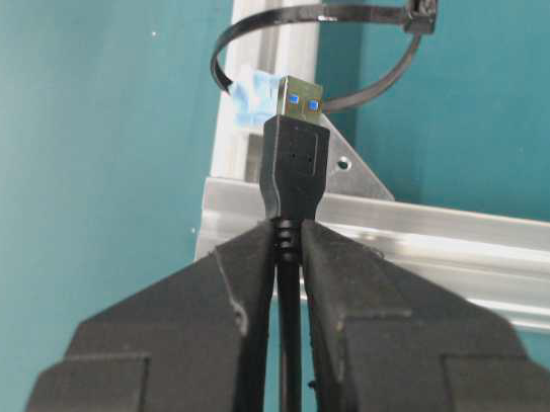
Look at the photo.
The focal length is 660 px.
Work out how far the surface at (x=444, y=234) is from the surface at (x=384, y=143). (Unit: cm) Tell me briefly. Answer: The estimated distance from the surface at (x=384, y=143) to the surface at (x=444, y=234) is 4.8 cm.
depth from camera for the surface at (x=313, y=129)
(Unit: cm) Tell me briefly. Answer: The surface at (x=313, y=129) is at a depth of 16.8 cm.
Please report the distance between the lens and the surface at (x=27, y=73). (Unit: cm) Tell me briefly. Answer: The range from the camera to the surface at (x=27, y=73) is 23.9 cm.
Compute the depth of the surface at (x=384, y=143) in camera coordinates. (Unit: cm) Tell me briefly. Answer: From the lens, the surface at (x=384, y=143) is about 23.9 cm away.
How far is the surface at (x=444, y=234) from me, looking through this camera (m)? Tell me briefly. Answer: The z-distance from the camera to the surface at (x=444, y=234) is 0.204 m.
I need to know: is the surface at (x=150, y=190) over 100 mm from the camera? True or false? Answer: true
